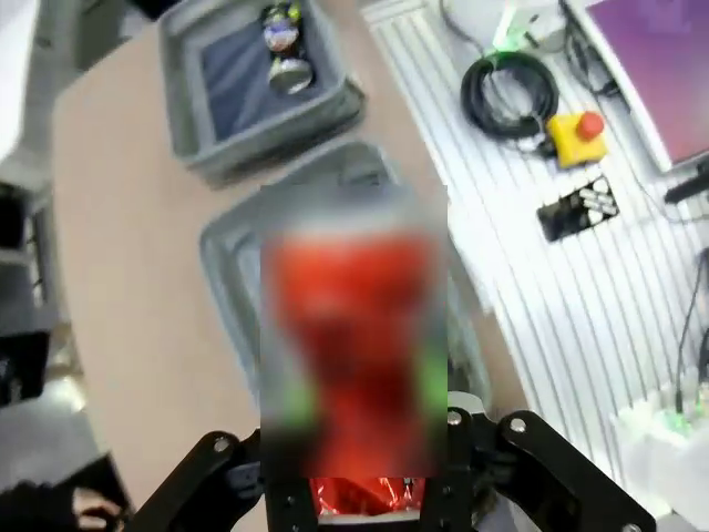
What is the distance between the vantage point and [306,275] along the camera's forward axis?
0.116 meters

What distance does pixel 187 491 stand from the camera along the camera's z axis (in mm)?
88

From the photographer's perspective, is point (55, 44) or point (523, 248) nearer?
point (523, 248)

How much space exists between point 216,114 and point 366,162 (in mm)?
242

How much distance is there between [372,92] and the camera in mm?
482

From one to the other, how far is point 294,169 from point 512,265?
36.3 cm

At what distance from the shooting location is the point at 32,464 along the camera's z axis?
4.514ft

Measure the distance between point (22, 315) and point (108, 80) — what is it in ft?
5.157

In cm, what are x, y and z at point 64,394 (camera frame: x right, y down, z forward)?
(-144.7, 60.6, 156.5)

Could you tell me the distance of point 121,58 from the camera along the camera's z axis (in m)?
0.569

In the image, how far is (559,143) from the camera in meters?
0.524

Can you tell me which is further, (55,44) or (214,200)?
(55,44)

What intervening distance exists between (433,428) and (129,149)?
625 mm

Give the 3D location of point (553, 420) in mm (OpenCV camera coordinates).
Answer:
(305, 229, 540)

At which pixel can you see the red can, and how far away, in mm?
(356, 321), 113 mm

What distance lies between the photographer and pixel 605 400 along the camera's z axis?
1.726 ft

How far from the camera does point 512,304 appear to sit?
567 millimetres

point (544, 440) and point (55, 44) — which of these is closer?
point (544, 440)
